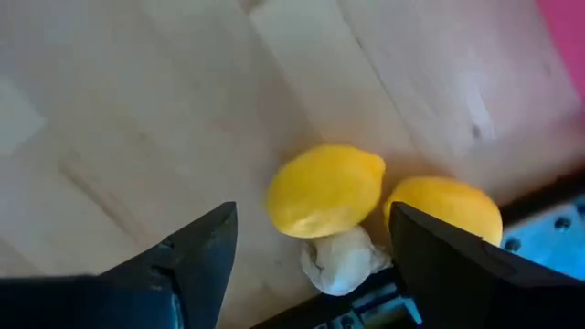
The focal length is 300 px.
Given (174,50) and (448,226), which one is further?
(174,50)

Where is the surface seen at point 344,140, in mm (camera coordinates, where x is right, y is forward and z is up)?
(32, 183, 15)

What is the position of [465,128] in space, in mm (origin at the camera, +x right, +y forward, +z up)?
(104, 177, 21)

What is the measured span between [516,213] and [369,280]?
9.9 centimetres

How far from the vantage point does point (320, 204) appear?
0.501 feet

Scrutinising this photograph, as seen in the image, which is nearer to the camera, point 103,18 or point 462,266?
point 462,266

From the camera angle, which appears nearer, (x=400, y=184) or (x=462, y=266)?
(x=462, y=266)

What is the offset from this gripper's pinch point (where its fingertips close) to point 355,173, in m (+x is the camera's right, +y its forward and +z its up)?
(0.022, 0.044, 0.014)

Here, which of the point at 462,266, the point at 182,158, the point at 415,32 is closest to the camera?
the point at 462,266

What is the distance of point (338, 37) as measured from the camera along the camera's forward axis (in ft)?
0.539

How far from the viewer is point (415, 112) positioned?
6.91 inches

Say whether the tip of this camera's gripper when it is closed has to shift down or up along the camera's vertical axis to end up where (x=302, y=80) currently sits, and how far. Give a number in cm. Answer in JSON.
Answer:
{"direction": "up", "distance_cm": 6.7}

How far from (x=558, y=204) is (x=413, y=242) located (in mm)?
148

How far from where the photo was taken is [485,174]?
186 millimetres

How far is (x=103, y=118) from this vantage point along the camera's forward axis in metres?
0.185

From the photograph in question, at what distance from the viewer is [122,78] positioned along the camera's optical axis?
17.6cm

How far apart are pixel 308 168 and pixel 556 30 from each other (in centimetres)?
15.1

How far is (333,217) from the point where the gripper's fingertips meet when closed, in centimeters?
4.7

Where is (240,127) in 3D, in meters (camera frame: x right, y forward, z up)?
(-0.031, 0.183, 0.023)

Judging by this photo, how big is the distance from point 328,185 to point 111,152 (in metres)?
0.143

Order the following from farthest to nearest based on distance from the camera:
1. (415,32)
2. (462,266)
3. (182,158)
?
1. (182,158)
2. (415,32)
3. (462,266)

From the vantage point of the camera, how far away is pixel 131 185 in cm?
20.0

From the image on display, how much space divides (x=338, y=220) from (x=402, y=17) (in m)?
0.114

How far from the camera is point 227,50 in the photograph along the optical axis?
6.65 inches

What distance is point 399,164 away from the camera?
18.6 centimetres

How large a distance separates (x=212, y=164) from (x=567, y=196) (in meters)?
0.214

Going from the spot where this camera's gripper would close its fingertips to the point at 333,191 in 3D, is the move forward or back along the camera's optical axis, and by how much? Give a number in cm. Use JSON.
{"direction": "forward", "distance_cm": 4.3}
